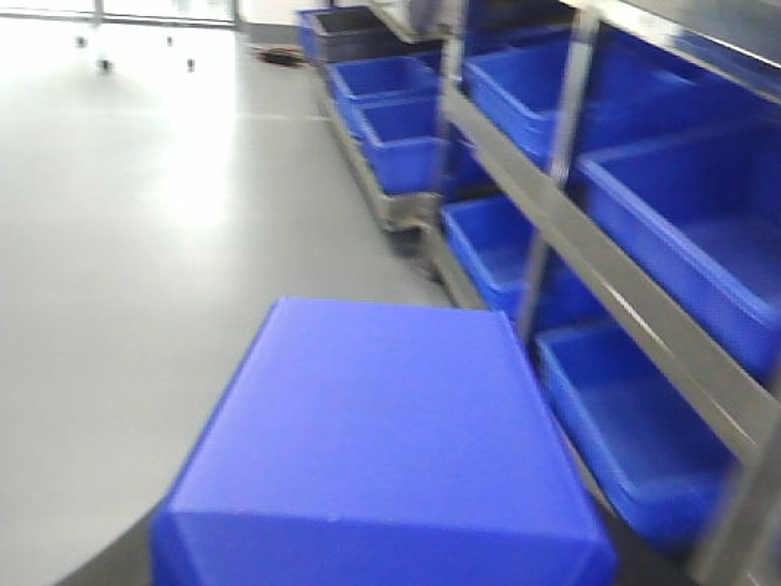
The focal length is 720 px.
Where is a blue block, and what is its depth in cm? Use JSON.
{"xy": [383, 440], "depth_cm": 9.2}
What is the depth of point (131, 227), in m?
2.354
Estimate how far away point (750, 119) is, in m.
1.276
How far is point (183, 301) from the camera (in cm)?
201.8
